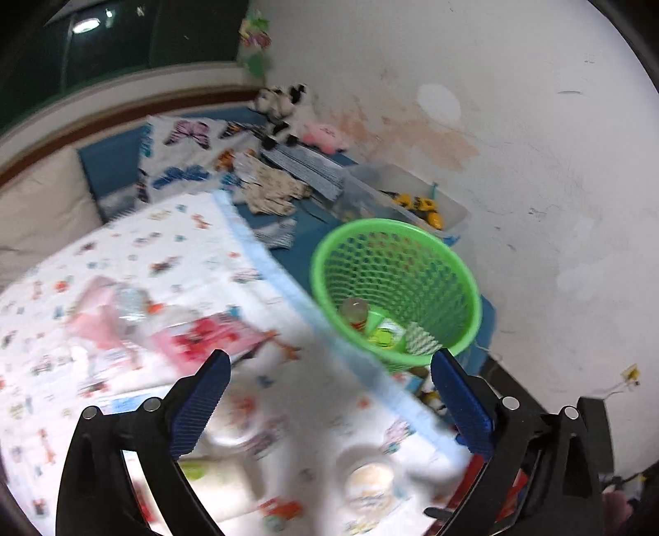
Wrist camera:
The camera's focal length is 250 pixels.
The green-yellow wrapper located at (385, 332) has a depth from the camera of 52.8 cm.
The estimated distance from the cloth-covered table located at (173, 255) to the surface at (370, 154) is 97.9 cm.
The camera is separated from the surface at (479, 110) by 62.0 cm.
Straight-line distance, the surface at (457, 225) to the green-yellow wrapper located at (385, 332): 44.7 cm.
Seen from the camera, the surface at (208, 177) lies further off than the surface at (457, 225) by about 20.5 cm.
